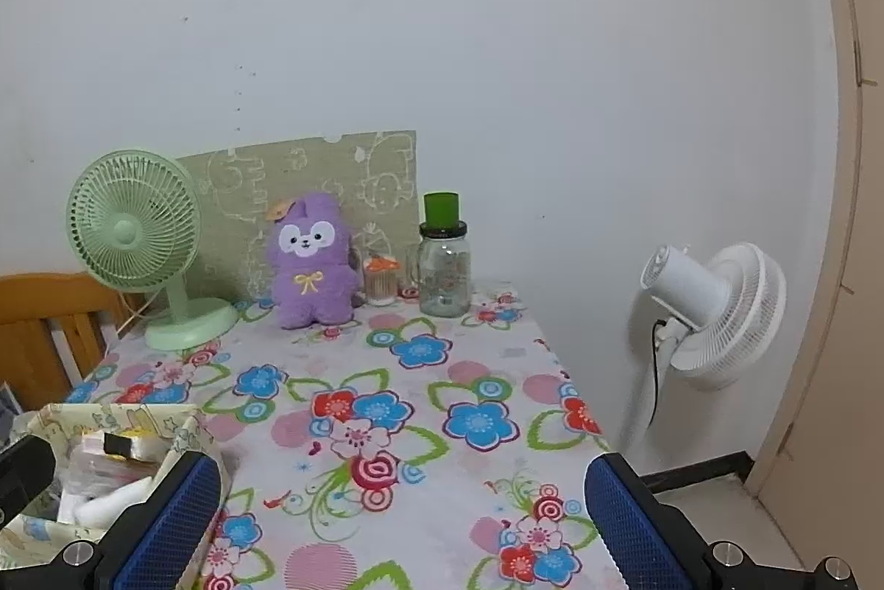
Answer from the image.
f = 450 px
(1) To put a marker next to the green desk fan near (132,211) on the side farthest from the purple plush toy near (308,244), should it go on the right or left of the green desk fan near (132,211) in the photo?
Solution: left
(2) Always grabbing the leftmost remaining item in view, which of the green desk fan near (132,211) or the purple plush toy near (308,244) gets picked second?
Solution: the purple plush toy
